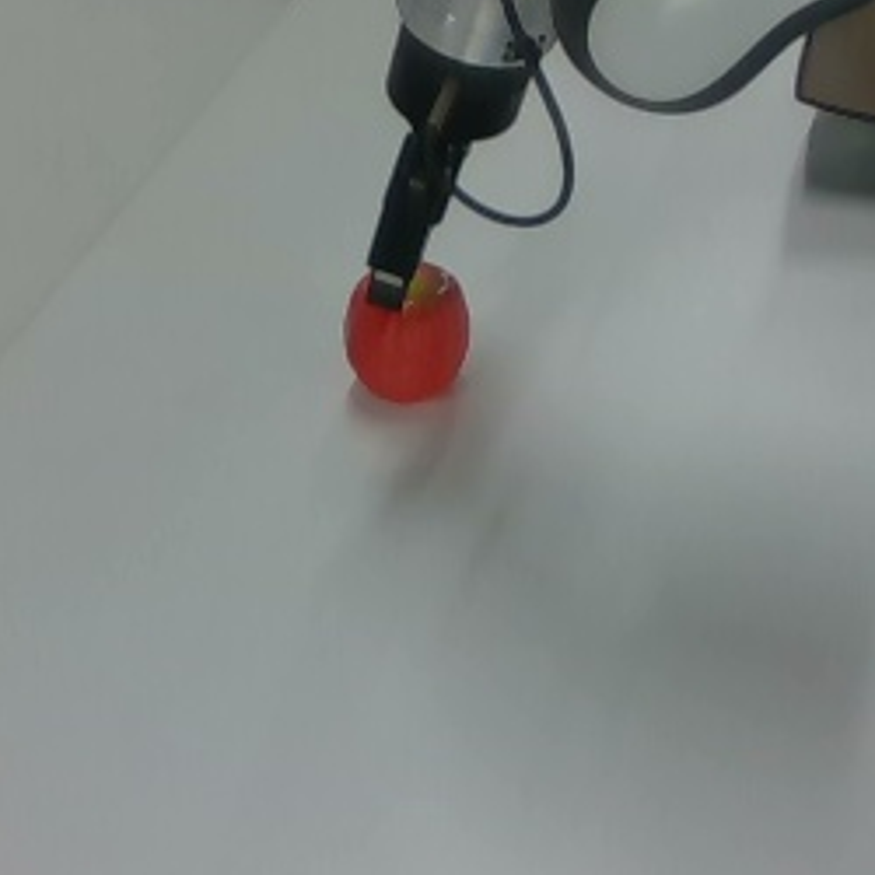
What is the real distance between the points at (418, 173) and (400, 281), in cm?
8.2
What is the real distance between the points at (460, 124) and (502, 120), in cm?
2.5
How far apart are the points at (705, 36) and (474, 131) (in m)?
0.21
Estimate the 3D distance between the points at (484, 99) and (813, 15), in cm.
21.7
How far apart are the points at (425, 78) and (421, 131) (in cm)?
3.2
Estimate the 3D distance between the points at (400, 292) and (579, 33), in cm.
25.9
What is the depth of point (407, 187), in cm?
112.4
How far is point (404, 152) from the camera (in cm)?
116.5
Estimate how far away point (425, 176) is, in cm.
112.9
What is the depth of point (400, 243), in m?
1.17
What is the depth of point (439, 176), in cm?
114.7
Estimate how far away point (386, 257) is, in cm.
115.5
